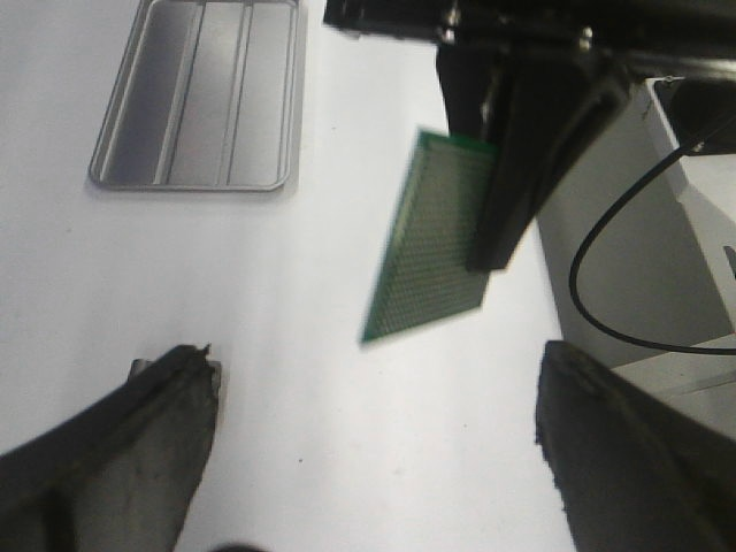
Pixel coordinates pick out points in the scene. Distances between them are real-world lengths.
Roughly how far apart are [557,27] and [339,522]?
26.8cm

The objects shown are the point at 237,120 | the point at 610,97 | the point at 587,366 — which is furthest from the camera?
the point at 237,120

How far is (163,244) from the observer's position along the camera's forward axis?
0.396 metres

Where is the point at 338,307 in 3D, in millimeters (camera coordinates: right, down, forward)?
(-20, 38, 375)

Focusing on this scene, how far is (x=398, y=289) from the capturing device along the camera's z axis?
156mm

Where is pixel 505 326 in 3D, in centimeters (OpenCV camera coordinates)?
(9.0, 5.0, 37.1)

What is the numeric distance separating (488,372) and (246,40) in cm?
35.3

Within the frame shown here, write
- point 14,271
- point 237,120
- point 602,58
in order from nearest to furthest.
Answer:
point 602,58 → point 14,271 → point 237,120

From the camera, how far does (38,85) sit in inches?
18.48

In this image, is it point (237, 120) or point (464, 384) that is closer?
point (464, 384)

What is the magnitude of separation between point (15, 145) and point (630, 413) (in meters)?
0.482

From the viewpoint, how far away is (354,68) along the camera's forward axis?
0.493 m

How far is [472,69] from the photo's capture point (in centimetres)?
17.1

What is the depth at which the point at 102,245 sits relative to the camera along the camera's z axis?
394 mm

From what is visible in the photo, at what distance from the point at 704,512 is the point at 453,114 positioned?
0.137 metres

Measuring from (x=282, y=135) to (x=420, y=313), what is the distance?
0.309m

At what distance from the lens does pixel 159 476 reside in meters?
0.089

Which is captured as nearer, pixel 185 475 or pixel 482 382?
pixel 185 475

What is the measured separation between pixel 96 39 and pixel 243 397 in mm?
357

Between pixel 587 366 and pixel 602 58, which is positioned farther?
pixel 602 58

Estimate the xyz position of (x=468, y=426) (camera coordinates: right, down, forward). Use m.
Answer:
(0.059, 0.104, 0.337)

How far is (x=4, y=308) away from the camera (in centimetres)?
36.7

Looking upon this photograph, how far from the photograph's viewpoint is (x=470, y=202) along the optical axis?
0.170 metres
